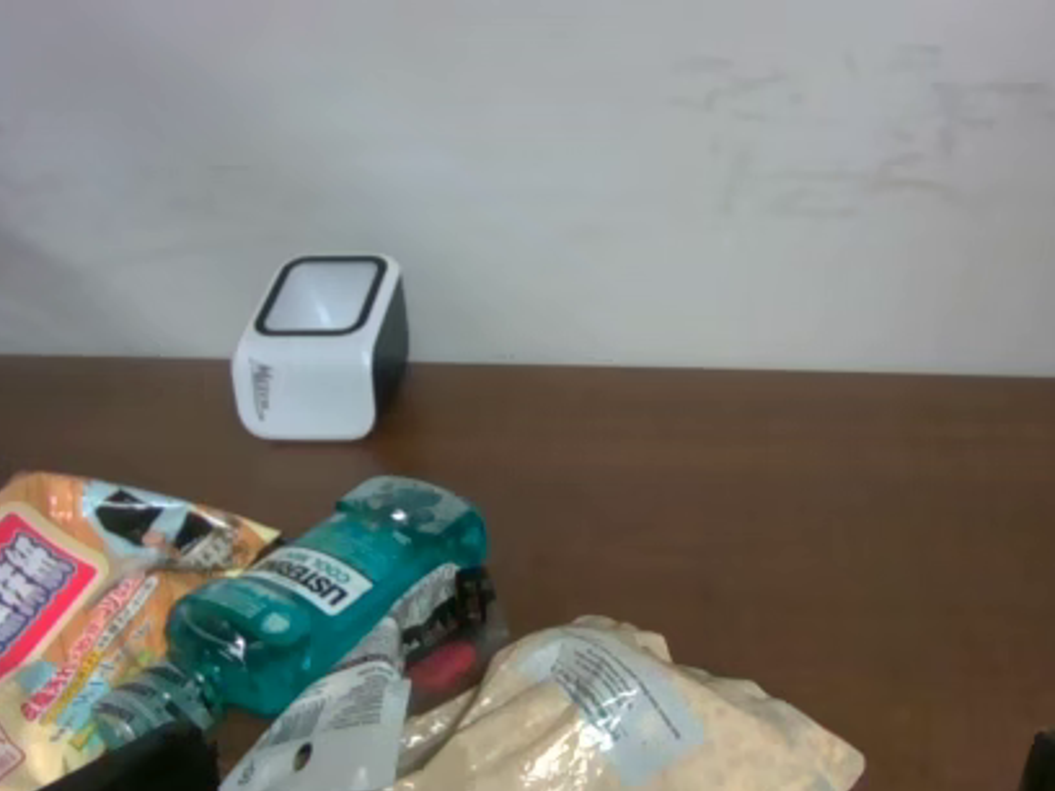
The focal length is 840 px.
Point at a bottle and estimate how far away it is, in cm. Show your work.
Position in the image: (267, 624)
Endpoints: (105, 736), (469, 504)
Apparent size = √((469 - 105)² + (736 - 504)²) = 432 px
True size ≈ 17.1 cm
Distance = focal length · true size / apparent size = 840 · 17.1 / 432 = 33.3 cm
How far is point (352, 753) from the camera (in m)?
0.27
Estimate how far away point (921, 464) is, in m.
0.50
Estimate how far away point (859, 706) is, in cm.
33.2
